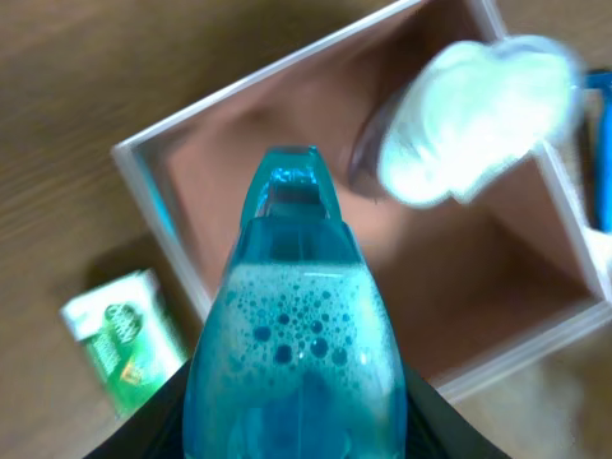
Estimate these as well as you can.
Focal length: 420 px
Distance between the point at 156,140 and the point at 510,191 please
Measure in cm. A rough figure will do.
21
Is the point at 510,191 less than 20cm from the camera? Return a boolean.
False
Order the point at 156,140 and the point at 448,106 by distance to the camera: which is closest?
point at 448,106
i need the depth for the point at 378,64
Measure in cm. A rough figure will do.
29
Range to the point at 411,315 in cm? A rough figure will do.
31
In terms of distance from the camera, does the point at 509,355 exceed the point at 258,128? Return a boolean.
False
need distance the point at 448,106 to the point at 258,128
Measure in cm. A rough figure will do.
15
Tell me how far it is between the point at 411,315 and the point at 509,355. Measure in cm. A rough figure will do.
9
